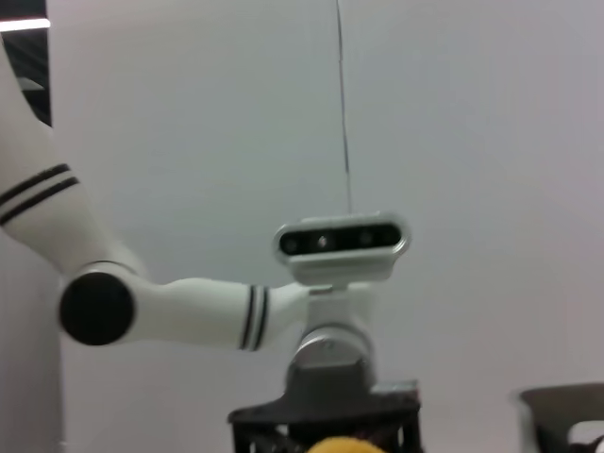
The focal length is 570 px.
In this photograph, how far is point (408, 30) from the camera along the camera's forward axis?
2.523ft

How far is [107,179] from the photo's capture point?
77.1 centimetres

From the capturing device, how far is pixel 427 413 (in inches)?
29.61

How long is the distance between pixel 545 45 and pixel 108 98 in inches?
23.32

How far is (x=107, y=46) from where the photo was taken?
787 millimetres

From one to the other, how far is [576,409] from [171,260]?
19.83 inches

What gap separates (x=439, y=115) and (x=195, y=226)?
14.10 inches

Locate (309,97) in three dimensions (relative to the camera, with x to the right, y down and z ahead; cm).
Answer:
(0.1, -17.6, 77.0)

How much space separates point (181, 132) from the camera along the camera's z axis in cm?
77.3

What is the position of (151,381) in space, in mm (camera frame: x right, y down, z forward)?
(-206, 202, 757)

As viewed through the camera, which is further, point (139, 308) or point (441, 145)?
point (441, 145)

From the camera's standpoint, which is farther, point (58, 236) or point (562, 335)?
point (562, 335)

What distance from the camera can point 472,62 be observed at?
768 millimetres

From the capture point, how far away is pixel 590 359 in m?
0.763

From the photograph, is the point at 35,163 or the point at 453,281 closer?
the point at 35,163

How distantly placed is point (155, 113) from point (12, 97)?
0.986ft

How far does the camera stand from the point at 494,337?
29.84 inches

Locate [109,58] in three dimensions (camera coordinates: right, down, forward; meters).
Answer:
(-0.270, -0.232, 0.785)

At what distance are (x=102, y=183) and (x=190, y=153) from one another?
0.406 feet

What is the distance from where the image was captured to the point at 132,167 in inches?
30.36

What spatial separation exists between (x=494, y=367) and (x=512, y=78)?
384 mm
